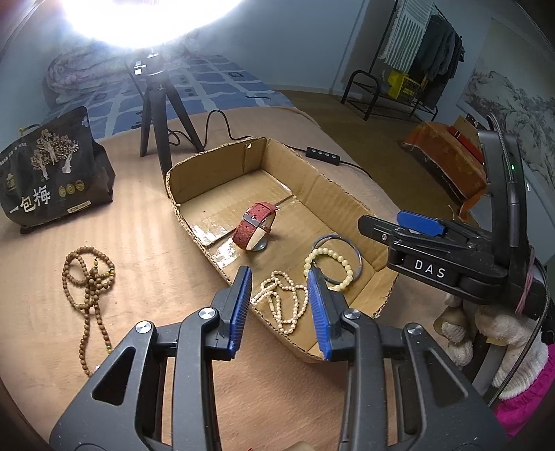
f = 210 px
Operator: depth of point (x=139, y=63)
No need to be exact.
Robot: 18 cm
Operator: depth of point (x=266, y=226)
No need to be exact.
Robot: 26 cm
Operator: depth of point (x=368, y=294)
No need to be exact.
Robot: 22 cm
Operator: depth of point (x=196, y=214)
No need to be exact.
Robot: 26 cm
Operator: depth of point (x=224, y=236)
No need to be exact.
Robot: 25 cm
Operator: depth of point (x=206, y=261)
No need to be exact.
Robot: 23 cm
